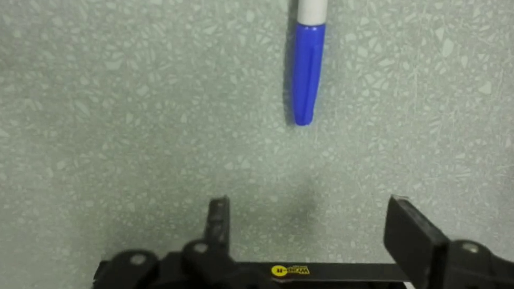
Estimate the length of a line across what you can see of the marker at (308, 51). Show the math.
Real size ~ 1.2 cm
Opposite edges: (294, 50), (322, 53)
Size in the image = sqrt((322 - 294)**2 + (53 - 50)**2) = 28 px
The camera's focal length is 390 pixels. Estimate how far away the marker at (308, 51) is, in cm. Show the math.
Depth = focal length * real size / size in the image = 390 * 1.2 / 28 = 16.7 cm
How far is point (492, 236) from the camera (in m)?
0.258
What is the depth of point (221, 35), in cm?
17.7
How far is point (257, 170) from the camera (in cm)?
22.5
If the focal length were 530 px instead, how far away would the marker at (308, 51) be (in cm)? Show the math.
Depth = focal length * real size / size in the image = 530 * 1.2 / 28 = 22.7 cm
